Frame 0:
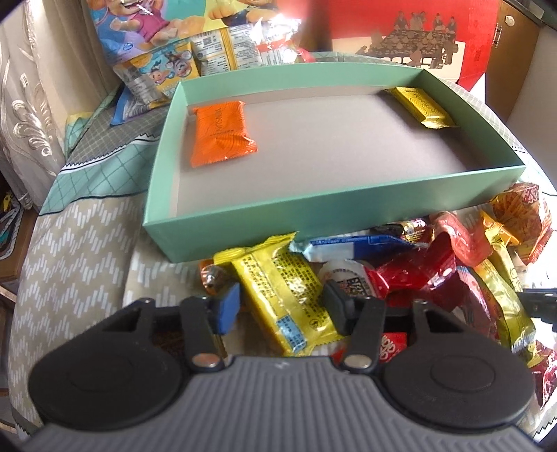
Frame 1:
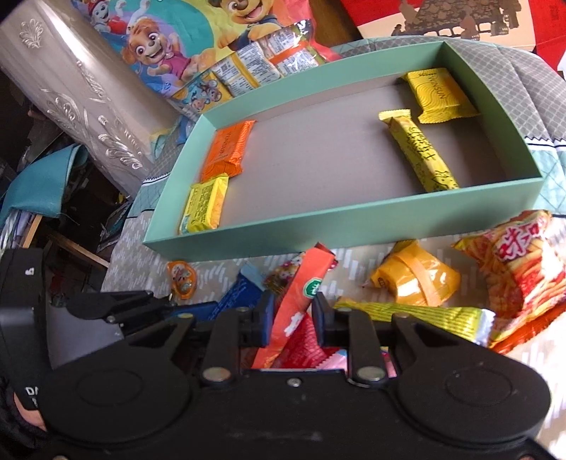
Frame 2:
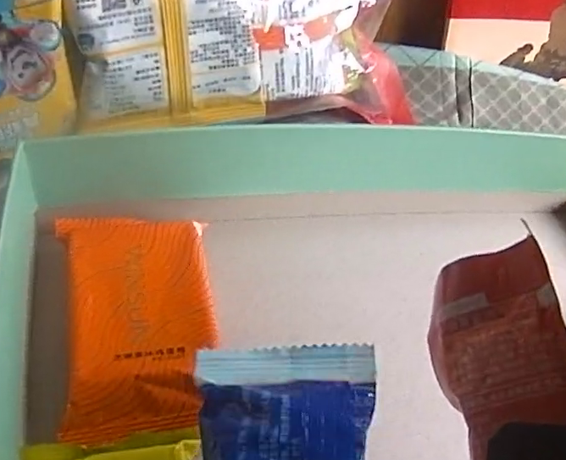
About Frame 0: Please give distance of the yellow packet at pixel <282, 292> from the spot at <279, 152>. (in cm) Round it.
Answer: ~17 cm.
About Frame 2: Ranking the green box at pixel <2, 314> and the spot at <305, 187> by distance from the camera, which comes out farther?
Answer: The spot at <305, 187>.
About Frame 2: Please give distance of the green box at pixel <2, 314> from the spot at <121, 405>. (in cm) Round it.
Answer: ~5 cm.
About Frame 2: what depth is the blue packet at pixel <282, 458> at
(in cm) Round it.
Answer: ~14 cm.
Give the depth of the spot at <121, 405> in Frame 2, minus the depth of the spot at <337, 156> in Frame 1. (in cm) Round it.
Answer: -6 cm.
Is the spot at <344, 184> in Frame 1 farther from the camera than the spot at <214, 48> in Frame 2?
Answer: No.
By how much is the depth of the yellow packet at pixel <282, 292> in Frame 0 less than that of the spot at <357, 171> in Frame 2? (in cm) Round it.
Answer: 16 cm.
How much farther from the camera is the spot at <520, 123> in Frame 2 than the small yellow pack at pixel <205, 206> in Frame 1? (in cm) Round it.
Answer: 13 cm.
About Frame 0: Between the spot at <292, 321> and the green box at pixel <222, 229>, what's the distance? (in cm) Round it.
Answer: ~8 cm.
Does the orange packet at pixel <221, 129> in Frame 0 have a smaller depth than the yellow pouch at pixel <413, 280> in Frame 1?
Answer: No.
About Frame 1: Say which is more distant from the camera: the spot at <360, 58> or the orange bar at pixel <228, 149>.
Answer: The orange bar at pixel <228, 149>.
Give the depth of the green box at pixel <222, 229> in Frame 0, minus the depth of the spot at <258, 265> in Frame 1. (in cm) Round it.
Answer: -8 cm.
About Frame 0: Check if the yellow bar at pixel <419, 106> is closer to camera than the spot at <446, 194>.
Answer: No.
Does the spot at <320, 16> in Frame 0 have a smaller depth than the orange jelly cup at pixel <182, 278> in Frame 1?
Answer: No.
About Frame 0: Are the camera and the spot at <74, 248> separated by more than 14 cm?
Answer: Yes.
